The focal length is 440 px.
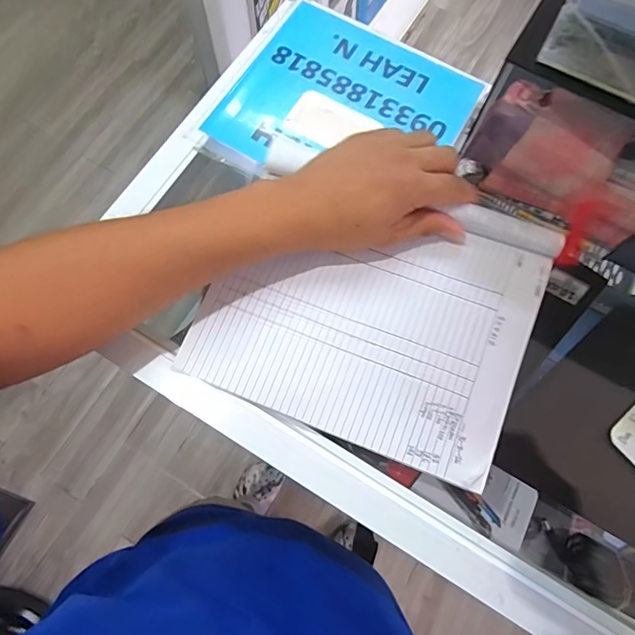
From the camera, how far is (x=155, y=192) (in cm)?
39.1

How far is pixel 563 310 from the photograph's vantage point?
0.55 metres

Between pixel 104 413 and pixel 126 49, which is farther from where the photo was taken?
pixel 126 49

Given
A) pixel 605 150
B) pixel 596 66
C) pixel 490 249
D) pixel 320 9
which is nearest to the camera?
pixel 596 66

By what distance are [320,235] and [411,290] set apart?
0.09 m

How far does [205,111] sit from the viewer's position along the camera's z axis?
1.346 ft

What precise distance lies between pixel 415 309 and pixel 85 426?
1294 mm

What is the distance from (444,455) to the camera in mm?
325

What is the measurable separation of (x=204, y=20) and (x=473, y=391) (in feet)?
1.61

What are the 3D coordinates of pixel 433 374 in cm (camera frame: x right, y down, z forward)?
(8.9, 4.4, 33.9)

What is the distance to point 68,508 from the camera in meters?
1.24

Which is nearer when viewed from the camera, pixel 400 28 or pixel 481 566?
pixel 481 566

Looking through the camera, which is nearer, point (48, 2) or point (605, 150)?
point (605, 150)

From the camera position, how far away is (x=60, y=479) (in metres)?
1.28

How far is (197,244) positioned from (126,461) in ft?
3.94

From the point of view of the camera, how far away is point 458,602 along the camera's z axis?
1201mm

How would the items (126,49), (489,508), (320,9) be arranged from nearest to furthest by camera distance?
1. (320,9)
2. (489,508)
3. (126,49)

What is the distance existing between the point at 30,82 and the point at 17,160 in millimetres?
290

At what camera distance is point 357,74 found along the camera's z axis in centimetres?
42.8

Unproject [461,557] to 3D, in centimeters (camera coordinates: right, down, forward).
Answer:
(10.0, 16.8, 30.9)

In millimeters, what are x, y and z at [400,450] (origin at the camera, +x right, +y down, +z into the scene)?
(62, 99, 329)

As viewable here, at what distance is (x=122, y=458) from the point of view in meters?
1.30

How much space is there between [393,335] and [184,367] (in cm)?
16.5
